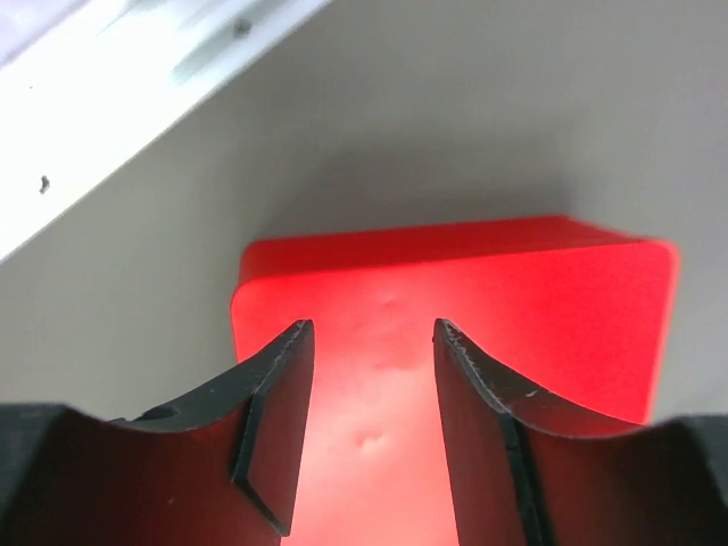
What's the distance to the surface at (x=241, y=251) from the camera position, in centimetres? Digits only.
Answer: 22.8
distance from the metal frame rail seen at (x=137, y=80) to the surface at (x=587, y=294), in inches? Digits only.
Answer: 9.3
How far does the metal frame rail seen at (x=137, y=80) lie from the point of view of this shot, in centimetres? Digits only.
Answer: 21.6
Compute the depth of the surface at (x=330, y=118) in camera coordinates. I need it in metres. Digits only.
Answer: 0.218
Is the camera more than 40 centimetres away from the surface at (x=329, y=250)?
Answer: No.
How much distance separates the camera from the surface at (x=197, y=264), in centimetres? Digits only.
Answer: 22.4
